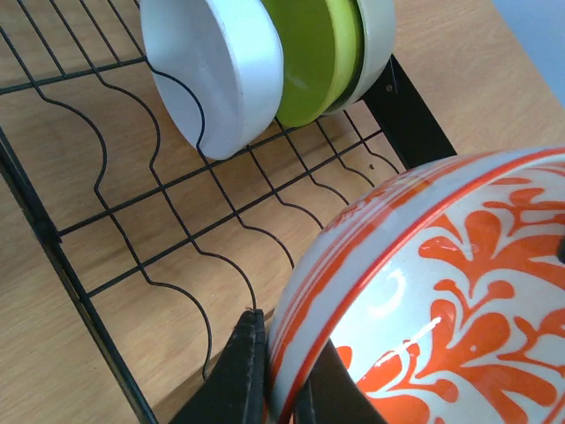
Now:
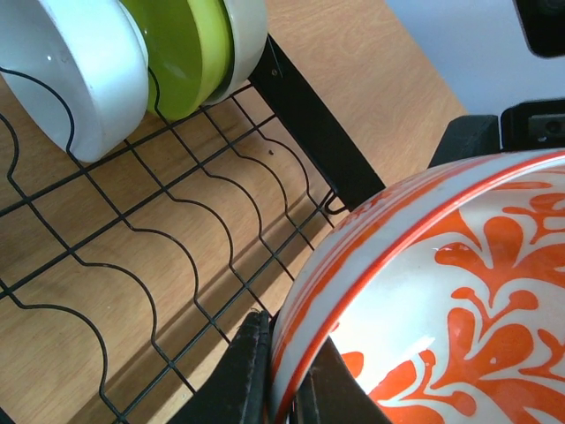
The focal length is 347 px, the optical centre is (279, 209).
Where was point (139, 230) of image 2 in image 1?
[248, 227]
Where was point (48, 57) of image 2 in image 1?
[193, 62]
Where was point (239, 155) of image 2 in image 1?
[345, 166]
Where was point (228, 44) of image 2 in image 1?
[355, 58]
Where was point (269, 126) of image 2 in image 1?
[375, 141]
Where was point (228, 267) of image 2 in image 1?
hidden
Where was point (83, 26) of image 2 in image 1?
[243, 36]
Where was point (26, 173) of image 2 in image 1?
[160, 163]
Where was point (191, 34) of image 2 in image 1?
[326, 47]
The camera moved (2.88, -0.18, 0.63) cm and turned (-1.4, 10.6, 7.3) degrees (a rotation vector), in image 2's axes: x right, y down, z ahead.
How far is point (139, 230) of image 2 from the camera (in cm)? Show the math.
Match in image 1: (248, 227)
Lens distortion: small
With the camera's turn undone = (248, 227) rotated by (1.4, -10.6, -7.3) degrees = (184, 227)
Parallax in x = 184 − 139 = 45 px
Pixels from centre = 184 − 279 = -95 px
Depth = (focal length × move right − pixels from centre × move ahead) ÷ parallax = (347 × 2.88 − (-95) × 0.63) ÷ 45 = (999.36 − (-59.85)) ÷ 45 = 1059.21 ÷ 45 = 23.5 cm
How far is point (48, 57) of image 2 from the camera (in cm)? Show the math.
Match in image 1: (193, 62)
Lens distortion: small
With the camera's turn undone = (193, 62) rotated by (1.4, -10.6, -7.3) degrees = (99, 58)
Parallax in x = 99 − 48 = 51 px
Pixels from centre = 99 − 279 = -180 px
Depth = (focal length × move right − pixels from centre × move ahead) ÷ parallax = (347 × 2.88 − (-180) × 0.63) ÷ 51 = (999.36 − (-113.4)) ÷ 51 = 1112.76 ÷ 51 = 21.8 cm
